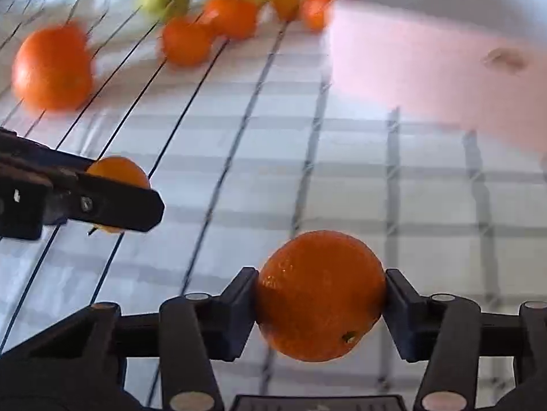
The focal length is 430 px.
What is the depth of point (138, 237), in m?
0.209
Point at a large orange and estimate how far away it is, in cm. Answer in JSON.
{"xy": [321, 287], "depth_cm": 11.4}
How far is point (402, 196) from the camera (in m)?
0.219
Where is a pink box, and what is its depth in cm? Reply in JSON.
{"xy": [528, 49], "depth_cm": 19.9}
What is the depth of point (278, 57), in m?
0.325
